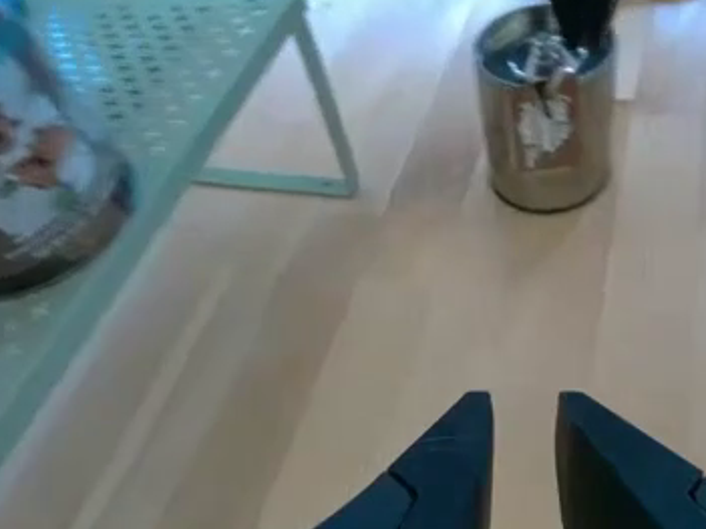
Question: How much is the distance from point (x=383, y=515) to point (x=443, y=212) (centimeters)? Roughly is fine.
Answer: Approx. 35 centimeters.

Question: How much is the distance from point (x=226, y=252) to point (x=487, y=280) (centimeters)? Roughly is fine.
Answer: Approx. 17 centimeters.

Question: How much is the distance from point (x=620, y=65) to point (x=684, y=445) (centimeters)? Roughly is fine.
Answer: Approx. 29 centimeters.

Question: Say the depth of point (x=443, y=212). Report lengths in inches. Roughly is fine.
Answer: Approx. 16 inches.

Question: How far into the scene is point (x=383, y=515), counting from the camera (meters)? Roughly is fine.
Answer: Approx. 0.06 meters.

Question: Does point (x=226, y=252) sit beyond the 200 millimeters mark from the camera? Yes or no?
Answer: Yes.

